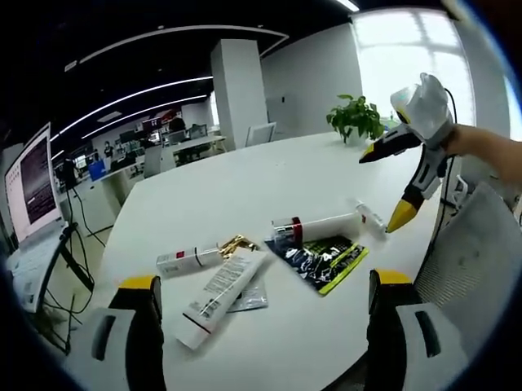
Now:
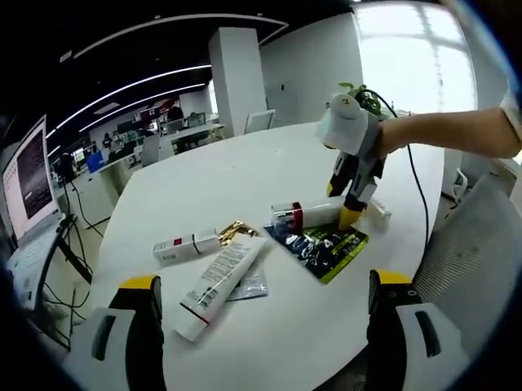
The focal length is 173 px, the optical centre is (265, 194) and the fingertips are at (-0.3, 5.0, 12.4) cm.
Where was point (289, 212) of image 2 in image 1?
[289, 226]
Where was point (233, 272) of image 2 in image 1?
[234, 284]
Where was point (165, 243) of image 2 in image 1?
[167, 256]
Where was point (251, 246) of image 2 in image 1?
[252, 259]
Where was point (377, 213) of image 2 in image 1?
[375, 225]
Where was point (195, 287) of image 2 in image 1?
[197, 299]
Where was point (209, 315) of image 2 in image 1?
[211, 325]
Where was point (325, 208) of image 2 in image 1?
[324, 223]
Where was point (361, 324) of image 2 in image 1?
[361, 329]
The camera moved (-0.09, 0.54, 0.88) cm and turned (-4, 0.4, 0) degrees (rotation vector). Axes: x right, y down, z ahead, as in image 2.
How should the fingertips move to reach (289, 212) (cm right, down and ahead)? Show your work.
Same point in image 1: (289, 226)
Lens distortion: small
Without the rotation = (289, 226) rotated by (4, -0.4, 0) degrees = (288, 214)
Parallax in y = 214 − 212 = 2 px, too small to triangulate
Depth ≈ 27.6 cm
Right of the camera ≈ 4.0 cm
Down from the camera ≈ 2.9 cm
Offset = (right, down, depth) − fingertips = (4.0, 2.9, 27.6) − (-0.3, 5.0, 12.4) = (4.3, -2.1, 15.2) cm
Between the fingers? no
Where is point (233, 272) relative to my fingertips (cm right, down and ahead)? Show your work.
Same point in image 1: (234, 284)
Lens distortion: too large to triangulate
Depth ≈ 20.2 cm
Right of the camera ≈ -4.0 cm
Down from the camera ≈ 10.0 cm
Offset = (right, down, depth) − fingertips = (-4.0, 10.0, 20.2) − (-0.3, 5.0, 12.4) = (-3.7, 5.0, 7.8) cm
Between the fingers? no
